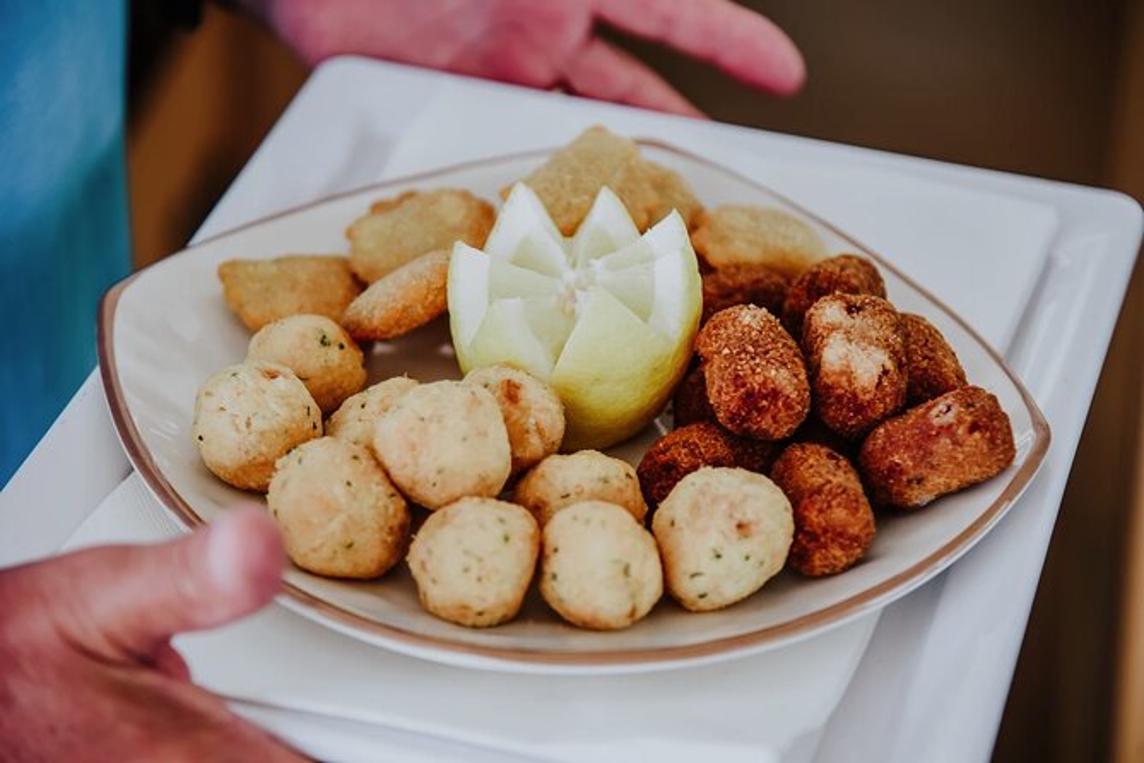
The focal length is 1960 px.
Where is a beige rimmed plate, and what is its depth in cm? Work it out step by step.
Position in the image: (387, 613)
Opposite edges: (100, 353), (975, 538)
Span in pixels = √((975 - 100)² + (538 - 353)²) = 894 px
True span ≈ 25.0 cm
Distance = focal length × true span / span in pixels = 1960 × 25.0 / 894 = 54.8 cm
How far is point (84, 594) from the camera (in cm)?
44.9
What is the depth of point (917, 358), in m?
0.578
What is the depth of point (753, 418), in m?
0.551
